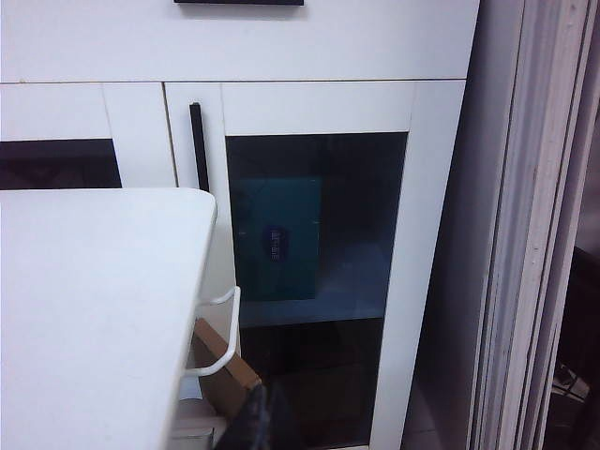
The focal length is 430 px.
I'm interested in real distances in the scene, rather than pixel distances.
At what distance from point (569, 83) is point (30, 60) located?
0.617 meters

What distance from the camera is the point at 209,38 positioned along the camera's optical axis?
1.705 feet

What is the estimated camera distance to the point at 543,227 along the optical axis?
54.3cm

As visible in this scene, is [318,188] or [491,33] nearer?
[491,33]

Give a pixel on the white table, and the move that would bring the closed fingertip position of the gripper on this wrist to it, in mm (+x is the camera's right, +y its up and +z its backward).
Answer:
[85,301], offset (-158, -22, -229)

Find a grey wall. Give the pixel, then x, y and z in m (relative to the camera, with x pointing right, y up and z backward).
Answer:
[534,234], at (0.293, -0.015, -0.547)

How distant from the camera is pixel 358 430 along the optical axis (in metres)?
0.936

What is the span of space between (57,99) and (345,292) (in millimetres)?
509

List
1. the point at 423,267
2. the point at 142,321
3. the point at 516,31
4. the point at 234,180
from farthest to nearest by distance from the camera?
the point at 423,267 > the point at 234,180 > the point at 516,31 > the point at 142,321

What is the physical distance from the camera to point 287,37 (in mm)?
530

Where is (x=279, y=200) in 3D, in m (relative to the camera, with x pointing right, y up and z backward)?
(-0.038, 0.035, -0.641)

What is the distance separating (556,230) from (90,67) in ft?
2.012

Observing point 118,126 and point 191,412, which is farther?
point 191,412

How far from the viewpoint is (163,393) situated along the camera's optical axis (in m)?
0.249

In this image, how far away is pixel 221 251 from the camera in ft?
2.101

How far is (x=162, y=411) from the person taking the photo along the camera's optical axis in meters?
0.238

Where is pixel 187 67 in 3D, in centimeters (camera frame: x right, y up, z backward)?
(-14.6, 19.3, -53.2)

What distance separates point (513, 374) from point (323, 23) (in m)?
0.568

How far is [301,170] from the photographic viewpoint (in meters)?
0.621
